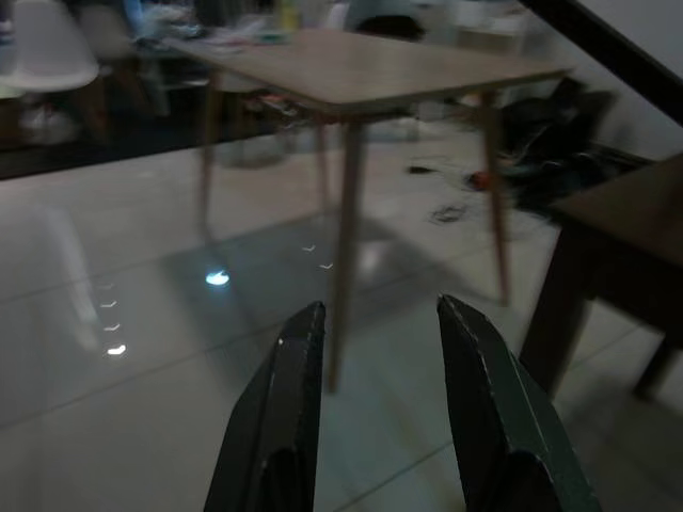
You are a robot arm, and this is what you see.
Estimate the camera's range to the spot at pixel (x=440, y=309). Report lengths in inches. 4.3 in
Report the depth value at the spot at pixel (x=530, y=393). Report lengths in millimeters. 75 mm
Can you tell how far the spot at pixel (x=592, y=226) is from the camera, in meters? 0.430 m
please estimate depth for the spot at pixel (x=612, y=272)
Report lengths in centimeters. 43.0 cm
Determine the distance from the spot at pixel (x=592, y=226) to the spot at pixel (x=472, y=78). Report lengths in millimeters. 555 mm
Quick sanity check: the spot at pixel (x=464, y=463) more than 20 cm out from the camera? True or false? False
